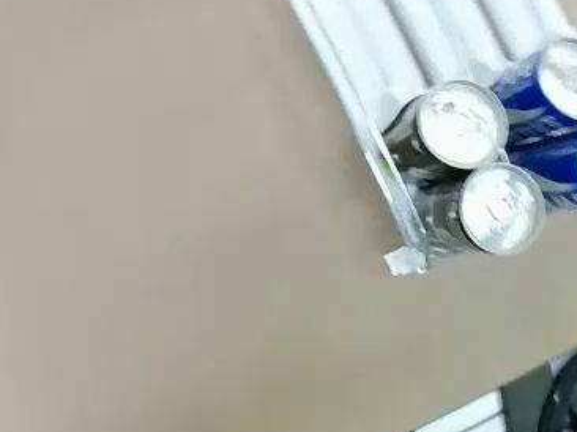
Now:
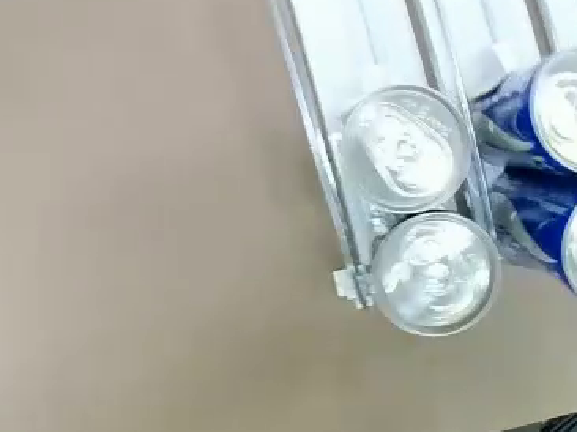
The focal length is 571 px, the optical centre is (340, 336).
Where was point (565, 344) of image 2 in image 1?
[569, 282]
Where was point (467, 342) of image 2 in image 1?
[497, 295]
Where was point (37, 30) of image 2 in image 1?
[91, 86]
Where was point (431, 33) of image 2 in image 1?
[426, 58]
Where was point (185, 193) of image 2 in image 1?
[251, 210]
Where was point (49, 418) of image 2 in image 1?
out of view
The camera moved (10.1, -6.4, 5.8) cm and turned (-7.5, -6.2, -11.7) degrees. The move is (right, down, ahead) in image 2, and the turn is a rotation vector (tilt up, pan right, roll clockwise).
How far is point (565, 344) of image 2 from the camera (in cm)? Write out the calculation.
Same point in image 1: (569, 282)
Lens distortion: too large to triangulate
Depth ≈ 37.3 cm
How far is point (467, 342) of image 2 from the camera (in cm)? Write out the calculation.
Same point in image 1: (497, 295)
Lens distortion: small
Without the rotation = (497, 295) rotated by (7.5, 6.2, 11.7) degrees = (582, 257)
Disparity in x = 582 - 467 = 115 px
Pixels from centre = 582 - 340 = 242 px
Depth = (focal length * move right - pixels from centre * move ahead) / disparity = (571 * 10.1 - 242 * 5.8) / 115 = (5767.1 - 1403.6) / 115 = 4363.5 / 115 = 37.9 cm
